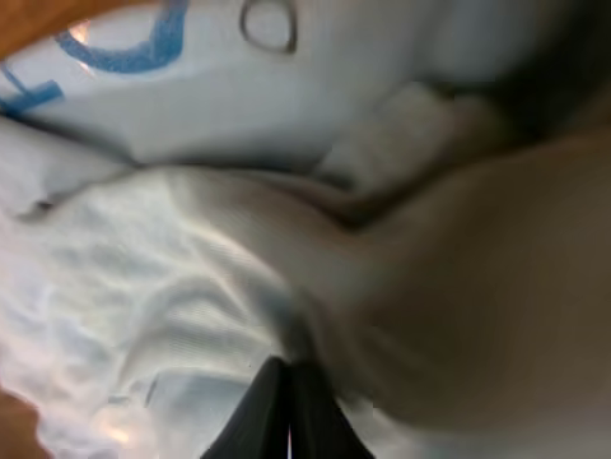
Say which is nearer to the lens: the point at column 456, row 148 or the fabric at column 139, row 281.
the point at column 456, row 148

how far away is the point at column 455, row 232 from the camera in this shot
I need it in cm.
9.0 cm

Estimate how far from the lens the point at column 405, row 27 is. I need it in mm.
88 mm

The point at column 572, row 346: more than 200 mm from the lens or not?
no

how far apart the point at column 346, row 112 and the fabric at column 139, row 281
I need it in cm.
9.3 cm

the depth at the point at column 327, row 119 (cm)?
10.3 cm

